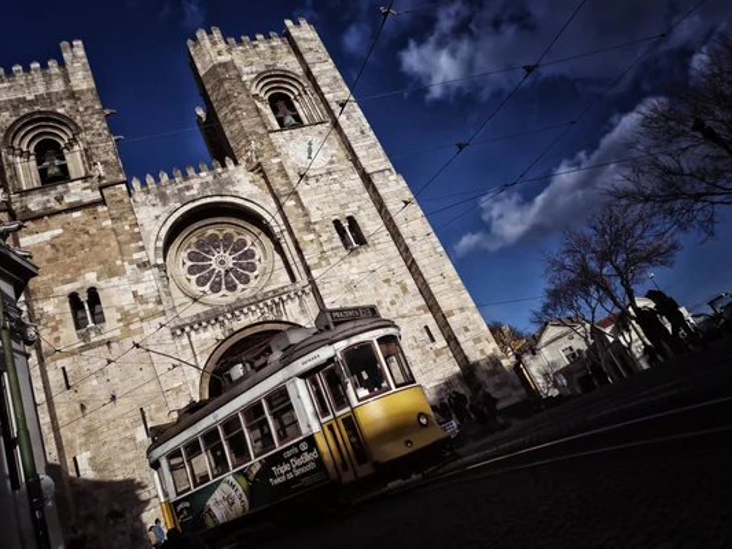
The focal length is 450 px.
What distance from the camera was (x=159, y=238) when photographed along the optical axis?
15.8m

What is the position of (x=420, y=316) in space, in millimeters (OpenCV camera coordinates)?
(1933, 1483, 16127)

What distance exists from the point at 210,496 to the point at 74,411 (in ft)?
23.4

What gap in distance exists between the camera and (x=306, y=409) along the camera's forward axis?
6995 mm

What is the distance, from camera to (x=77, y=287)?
1429 centimetres

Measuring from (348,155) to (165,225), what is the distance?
792cm

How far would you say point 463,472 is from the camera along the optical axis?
6151mm

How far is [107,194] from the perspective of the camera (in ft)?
51.8

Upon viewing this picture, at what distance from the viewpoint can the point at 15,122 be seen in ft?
56.5

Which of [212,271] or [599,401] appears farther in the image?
[212,271]

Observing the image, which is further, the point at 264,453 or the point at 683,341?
the point at 683,341

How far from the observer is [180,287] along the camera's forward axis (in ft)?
52.9

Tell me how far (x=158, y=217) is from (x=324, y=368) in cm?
1196

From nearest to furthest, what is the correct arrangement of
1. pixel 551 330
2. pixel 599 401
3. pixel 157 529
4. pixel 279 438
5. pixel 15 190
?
pixel 279 438 < pixel 599 401 < pixel 157 529 < pixel 15 190 < pixel 551 330

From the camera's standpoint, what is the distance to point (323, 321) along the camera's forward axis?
27.1ft

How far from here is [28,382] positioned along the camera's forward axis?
8399 millimetres

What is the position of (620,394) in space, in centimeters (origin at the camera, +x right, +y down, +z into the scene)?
(438, 207, 799)

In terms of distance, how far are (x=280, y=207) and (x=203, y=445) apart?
1028 centimetres

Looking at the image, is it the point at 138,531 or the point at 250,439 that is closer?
the point at 250,439

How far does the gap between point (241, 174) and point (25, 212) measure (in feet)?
24.7

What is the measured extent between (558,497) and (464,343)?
12178mm

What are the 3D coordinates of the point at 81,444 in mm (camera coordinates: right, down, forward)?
(-7915, 4715, 12234)

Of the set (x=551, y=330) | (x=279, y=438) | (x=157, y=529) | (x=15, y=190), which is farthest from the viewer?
(x=551, y=330)
